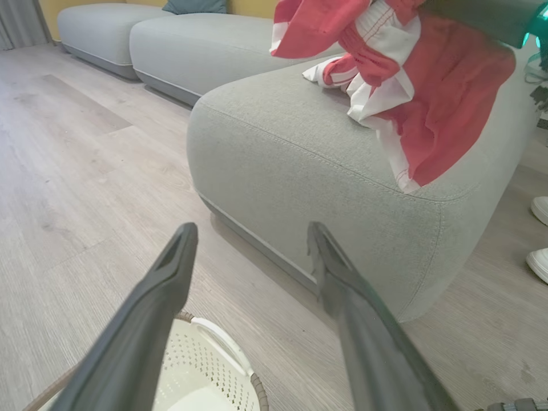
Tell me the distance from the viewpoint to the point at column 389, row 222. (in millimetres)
363 mm
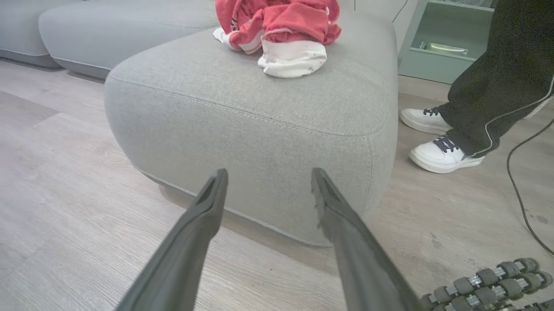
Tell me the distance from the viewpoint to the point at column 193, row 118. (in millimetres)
325 mm
